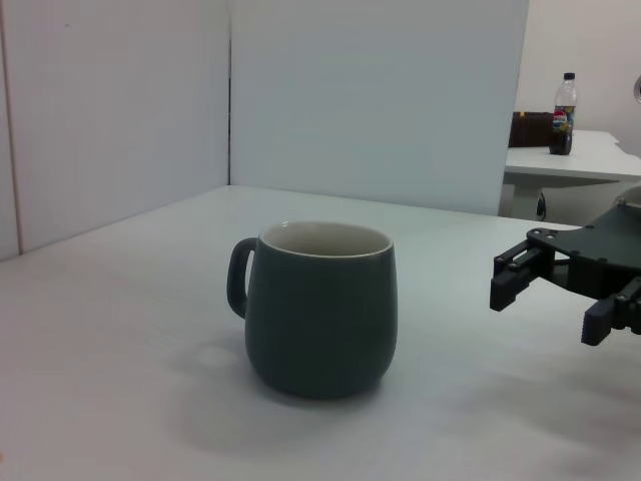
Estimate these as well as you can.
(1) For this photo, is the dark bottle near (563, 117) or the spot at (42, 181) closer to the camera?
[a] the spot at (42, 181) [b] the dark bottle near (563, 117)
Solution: a
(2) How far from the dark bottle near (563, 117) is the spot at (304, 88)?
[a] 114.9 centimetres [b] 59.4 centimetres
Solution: a
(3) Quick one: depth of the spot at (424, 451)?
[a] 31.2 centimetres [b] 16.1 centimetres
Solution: a
